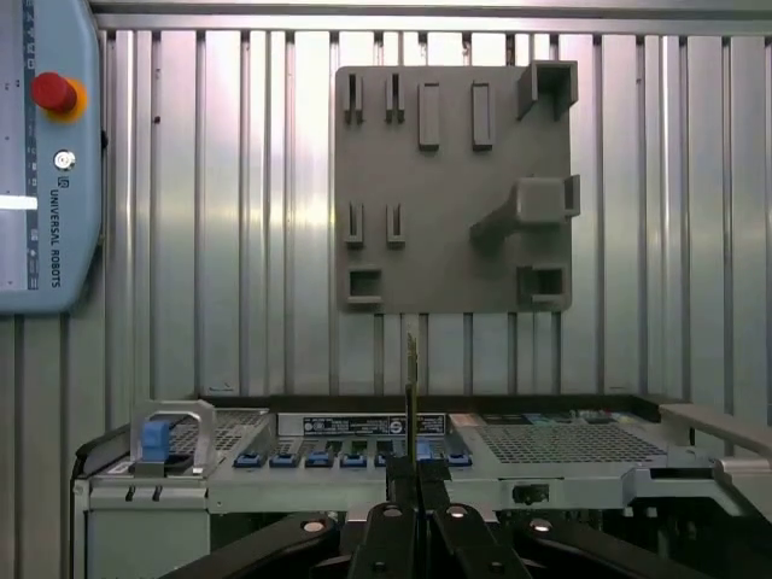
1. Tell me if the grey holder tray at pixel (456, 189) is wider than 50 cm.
No
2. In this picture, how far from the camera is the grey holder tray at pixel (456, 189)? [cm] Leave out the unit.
41.9
